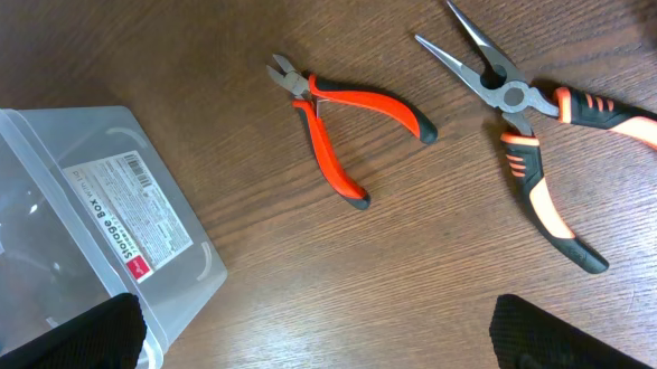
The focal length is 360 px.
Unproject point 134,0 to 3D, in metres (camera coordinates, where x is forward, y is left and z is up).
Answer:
(0.254, 0.140, 0.133)

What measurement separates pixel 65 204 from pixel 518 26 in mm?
267

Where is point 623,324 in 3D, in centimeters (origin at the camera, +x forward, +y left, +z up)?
(22.3, -17.7, -8.4)

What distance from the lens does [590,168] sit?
202mm

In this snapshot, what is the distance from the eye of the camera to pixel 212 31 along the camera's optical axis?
244 millimetres

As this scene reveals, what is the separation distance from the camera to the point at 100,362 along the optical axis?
0.077 metres

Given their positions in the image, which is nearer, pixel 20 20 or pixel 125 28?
pixel 125 28

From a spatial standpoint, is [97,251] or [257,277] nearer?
[97,251]

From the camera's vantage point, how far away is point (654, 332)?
0.220 metres

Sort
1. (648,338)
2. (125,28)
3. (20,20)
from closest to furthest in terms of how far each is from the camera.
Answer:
1. (648,338)
2. (125,28)
3. (20,20)

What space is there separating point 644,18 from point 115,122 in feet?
1.057

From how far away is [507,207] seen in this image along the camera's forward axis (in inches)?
8.74

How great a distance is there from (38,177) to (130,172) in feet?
0.198

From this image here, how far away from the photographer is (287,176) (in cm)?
26.1

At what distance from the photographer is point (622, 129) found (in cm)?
17.9

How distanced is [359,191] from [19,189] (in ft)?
1.118

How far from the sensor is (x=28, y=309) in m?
0.425

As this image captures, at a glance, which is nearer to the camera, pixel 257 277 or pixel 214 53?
pixel 214 53

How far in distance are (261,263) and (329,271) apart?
0.058 metres

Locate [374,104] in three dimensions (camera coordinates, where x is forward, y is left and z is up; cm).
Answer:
(21.5, -2.7, 4.7)

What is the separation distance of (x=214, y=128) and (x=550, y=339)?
24.4cm

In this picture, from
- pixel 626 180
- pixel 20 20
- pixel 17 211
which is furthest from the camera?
pixel 17 211

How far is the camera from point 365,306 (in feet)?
0.905
